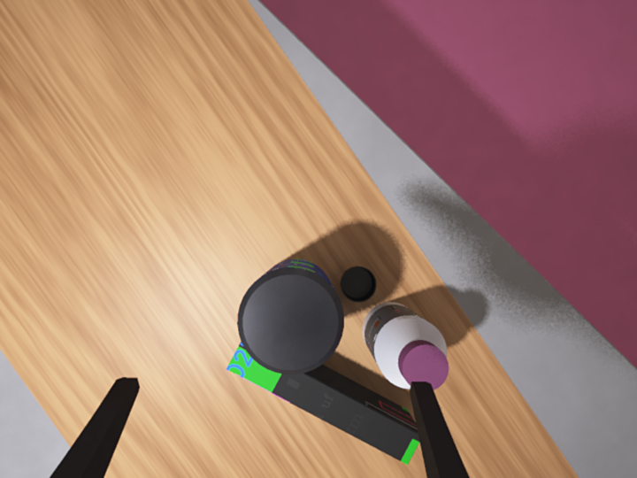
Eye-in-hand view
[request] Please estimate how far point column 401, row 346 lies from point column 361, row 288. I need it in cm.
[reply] ~9.6 centimetres.
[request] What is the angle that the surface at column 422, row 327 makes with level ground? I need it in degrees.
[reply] ~60°.
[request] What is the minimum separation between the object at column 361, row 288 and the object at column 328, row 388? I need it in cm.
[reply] ~6.4 centimetres.
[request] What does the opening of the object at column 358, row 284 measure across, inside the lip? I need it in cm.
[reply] ~2.9 centimetres.
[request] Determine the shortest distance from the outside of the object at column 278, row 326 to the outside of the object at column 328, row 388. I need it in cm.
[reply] ~1.0 centimetres.
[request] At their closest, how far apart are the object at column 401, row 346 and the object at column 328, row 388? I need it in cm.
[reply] ~3.0 centimetres.
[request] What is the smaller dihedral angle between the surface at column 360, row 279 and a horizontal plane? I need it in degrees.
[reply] ~0°.
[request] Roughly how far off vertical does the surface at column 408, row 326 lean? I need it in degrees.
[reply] ~30°.
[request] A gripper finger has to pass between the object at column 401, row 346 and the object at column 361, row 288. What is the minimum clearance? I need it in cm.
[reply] ~1.3 centimetres.
